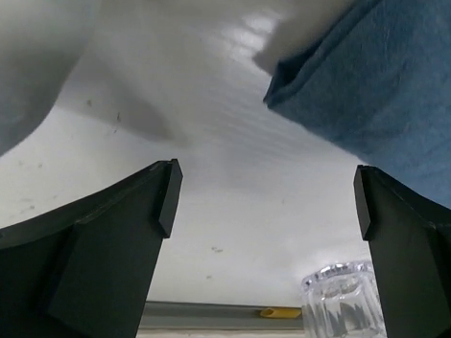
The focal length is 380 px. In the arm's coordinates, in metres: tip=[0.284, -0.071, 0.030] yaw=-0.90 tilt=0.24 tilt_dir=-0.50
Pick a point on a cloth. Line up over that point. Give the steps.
Cloth: at (449, 78)
Where the gripper would land: (256, 136)
Error right in the image ≈ 0.077 m
Error up in the image ≈ 0.027 m
Image right, in the arm's axes = (cos(yaw), sin(yaw)) = (cos(-0.90), sin(-0.90)) = (0.622, -0.783)
Image up, in the arm's axes = (-sin(yaw), cos(yaw)) = (0.783, 0.622)
Move = error right · image right + error up · image up = 0.077 · (0.622, -0.783) + 0.027 · (0.783, 0.622) = (0.069, -0.043) m
New position = tip + move = (0.284, -0.071) + (0.069, -0.043) = (0.353, -0.114) m
Distance to move = √(0.069² + (-0.043)²) = 0.081 m
Lined up to begin with (within 0.02 m)? 0.081 ≥ 0.02, so no
